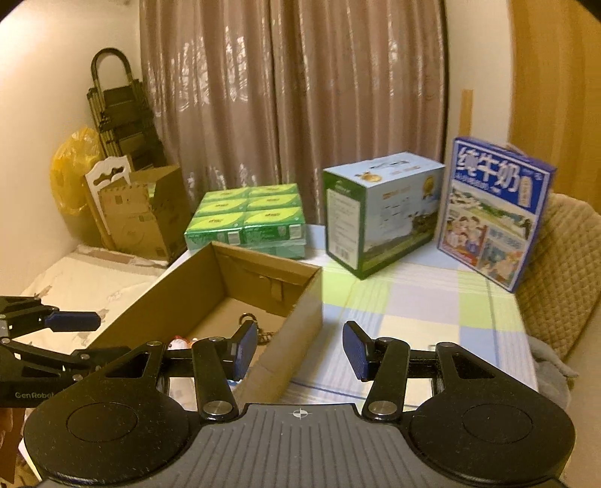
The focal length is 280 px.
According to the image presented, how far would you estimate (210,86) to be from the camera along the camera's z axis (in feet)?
4.509

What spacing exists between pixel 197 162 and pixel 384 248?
1.564m

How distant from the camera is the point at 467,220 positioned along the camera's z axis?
1.765 feet

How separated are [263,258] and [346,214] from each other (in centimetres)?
19.1

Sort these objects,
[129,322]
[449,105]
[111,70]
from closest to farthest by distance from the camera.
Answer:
[129,322]
[449,105]
[111,70]

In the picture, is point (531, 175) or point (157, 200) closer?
point (531, 175)

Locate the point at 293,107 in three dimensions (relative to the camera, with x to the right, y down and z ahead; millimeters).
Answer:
(-36, -789, 1302)

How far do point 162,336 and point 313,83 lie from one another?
1337 mm

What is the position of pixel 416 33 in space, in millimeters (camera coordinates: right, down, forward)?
(559, -1102, 944)

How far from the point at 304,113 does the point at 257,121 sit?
0.297 metres

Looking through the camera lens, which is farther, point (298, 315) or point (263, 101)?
point (263, 101)

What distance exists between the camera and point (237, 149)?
158.4 centimetres

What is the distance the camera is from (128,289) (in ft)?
3.288

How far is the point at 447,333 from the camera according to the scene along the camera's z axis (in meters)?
0.432

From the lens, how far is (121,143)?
1.426 metres

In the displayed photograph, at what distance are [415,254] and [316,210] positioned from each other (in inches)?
41.24

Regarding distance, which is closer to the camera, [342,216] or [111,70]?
[342,216]

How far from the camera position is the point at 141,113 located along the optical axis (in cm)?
155.1

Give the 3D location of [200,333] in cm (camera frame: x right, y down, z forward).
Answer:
(-17.8, 13.1, 46.7)

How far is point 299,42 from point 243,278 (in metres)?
1.308

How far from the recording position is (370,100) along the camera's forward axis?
121.3cm

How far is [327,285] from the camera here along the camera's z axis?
565mm

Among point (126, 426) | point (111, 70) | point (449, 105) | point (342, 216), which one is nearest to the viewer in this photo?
point (126, 426)
